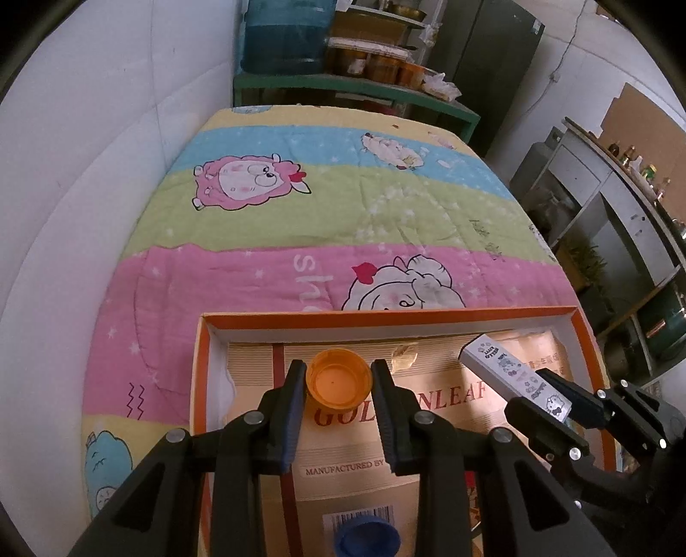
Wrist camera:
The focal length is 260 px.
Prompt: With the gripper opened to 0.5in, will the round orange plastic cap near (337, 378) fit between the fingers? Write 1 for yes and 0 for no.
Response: 0

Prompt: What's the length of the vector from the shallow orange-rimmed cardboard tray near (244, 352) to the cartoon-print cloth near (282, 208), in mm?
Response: 130mm

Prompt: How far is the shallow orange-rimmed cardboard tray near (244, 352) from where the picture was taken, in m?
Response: 0.137m

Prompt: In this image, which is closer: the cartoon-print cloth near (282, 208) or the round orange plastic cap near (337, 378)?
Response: the round orange plastic cap

